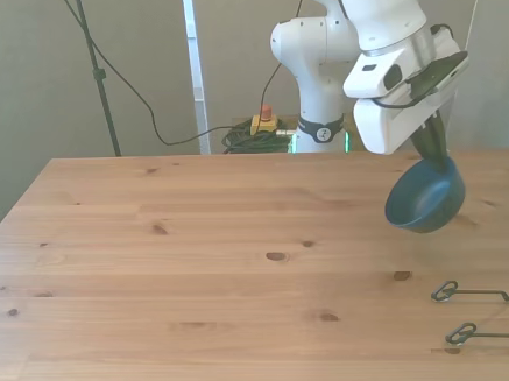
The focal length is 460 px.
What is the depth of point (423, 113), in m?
0.62
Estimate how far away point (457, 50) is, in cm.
63.9
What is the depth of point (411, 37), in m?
0.56
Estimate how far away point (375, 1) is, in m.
0.54
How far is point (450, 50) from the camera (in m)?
0.63
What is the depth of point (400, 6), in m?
0.54
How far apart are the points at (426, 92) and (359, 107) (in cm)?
10.6
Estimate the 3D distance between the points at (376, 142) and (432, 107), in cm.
10.9
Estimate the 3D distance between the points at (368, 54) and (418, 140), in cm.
15.1
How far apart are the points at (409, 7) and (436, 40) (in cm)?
10.7
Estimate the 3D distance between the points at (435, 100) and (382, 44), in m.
0.13
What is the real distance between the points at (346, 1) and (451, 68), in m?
0.19
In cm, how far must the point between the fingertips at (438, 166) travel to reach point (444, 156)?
1.9
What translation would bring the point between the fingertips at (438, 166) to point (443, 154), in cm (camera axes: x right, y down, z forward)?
0.0, -1.6, -1.6
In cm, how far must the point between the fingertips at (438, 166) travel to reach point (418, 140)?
6.5
